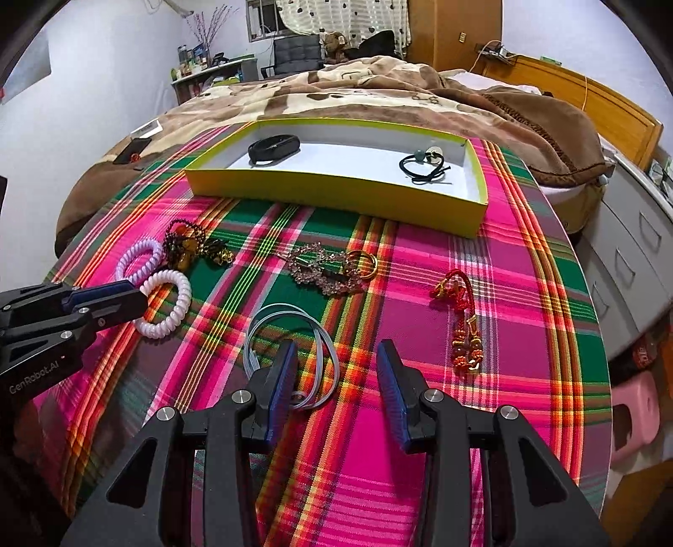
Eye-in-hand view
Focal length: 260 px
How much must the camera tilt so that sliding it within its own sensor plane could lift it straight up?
50°
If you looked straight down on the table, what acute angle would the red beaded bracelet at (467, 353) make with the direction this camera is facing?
11°
